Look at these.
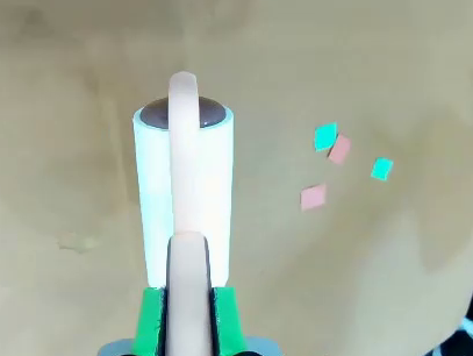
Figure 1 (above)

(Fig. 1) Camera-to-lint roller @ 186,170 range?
6.6 inches
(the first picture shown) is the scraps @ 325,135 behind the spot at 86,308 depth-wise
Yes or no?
yes
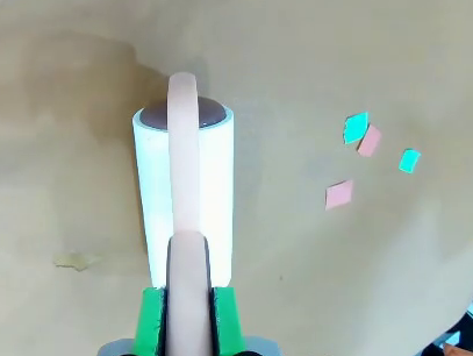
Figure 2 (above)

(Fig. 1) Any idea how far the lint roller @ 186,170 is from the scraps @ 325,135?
8.1 inches
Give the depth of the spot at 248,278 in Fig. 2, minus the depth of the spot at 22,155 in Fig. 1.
3.0 inches
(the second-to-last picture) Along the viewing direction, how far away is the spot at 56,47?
8.7 inches
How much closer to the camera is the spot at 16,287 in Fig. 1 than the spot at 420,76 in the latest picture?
3.1 inches
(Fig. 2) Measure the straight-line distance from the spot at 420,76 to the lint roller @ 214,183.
9.0 inches
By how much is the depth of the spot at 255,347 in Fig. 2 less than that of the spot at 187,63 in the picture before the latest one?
5.6 inches
